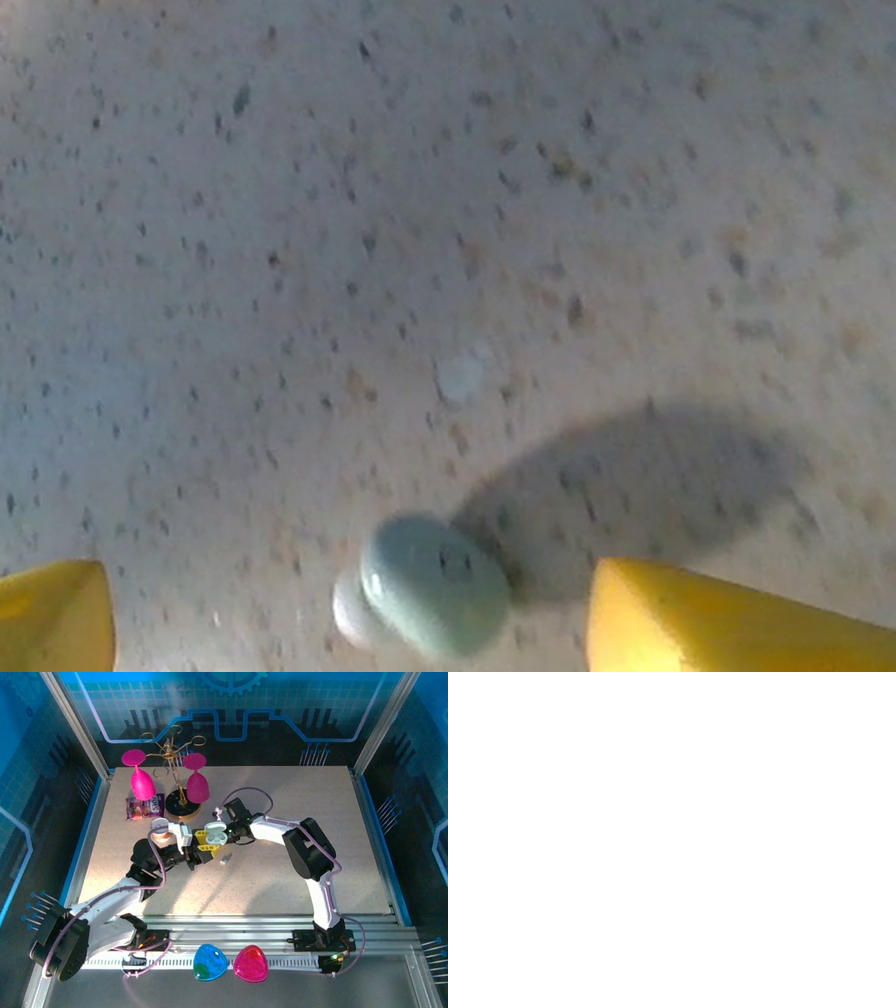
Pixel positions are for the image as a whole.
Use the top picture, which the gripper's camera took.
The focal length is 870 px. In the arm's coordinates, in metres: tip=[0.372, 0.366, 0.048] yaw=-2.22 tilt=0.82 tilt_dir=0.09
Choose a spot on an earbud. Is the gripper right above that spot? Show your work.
Earbud: at (438, 584)
Going straight down, the gripper lands at: (459, 563)
Error right in the image ~ -0.003 m
Error up in the image ~ -0.002 m
Image right, in the arm's axes = (cos(yaw), sin(yaw)) = (cos(-2.22), sin(-2.22)) = (-0.605, -0.797)
Image up, in the arm's axes = (-sin(yaw), cos(yaw)) = (0.797, -0.605)
Move = error right * image right + error up * image up = -0.003 * (-0.605, -0.797) + (-0.002) * (0.797, -0.605) = (0.000, 0.004) m
New position = tip + move = (0.372, 0.366) + (0.000, 0.004) = (0.372, 0.370) m
Distance to move = sqrt(0.000**2 + 0.004**2) = 0.004 m
Lined up (within 0.02 m)? 0.004 < 0.02, so yes
